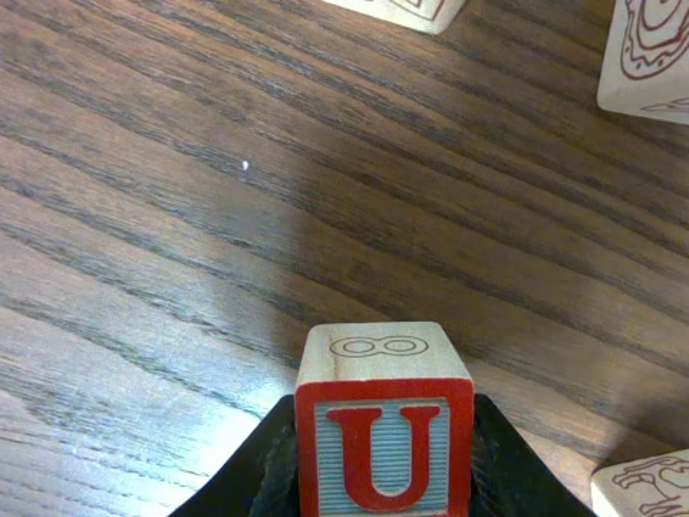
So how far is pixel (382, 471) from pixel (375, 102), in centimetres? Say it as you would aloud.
seven centimetres

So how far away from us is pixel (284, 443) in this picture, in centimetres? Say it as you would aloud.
eight centimetres

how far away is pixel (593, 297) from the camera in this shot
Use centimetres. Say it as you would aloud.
eleven centimetres

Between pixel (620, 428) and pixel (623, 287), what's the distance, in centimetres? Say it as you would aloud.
four centimetres

